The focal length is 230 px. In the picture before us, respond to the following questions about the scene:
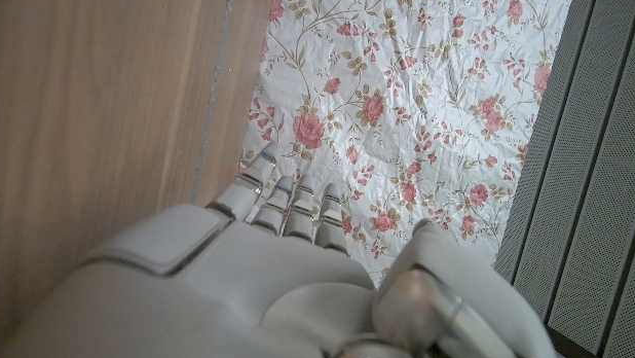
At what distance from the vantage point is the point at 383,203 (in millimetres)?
625

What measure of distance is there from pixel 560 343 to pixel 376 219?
1228 millimetres

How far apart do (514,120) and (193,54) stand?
83.8cm

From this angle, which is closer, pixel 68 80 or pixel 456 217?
pixel 68 80

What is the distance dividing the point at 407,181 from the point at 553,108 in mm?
1321

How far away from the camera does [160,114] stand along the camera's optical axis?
180 millimetres

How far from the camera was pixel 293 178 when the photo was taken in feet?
1.897

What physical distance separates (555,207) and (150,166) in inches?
67.80

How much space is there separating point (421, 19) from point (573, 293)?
1362 millimetres

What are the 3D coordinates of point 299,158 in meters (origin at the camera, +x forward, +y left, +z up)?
(0.572, 0.045, 0.046)

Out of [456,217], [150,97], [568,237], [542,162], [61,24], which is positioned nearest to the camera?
[61,24]

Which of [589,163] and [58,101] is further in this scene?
[589,163]

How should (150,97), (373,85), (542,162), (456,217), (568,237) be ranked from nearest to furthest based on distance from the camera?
(150,97), (373,85), (456,217), (568,237), (542,162)

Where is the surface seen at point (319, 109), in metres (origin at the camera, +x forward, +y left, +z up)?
(0.570, -0.004, 0.158)

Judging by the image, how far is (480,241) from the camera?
693mm

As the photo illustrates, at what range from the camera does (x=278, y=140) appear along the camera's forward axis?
558mm

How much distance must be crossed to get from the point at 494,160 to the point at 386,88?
1.282 ft

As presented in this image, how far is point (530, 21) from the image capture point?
0.658m

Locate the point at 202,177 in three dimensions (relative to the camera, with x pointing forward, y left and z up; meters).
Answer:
(0.308, 0.153, 0.002)

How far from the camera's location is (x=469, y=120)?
64.8cm

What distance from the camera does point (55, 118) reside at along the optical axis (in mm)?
102

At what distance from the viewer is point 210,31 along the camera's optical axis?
0.788 feet

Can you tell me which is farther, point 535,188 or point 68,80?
point 535,188
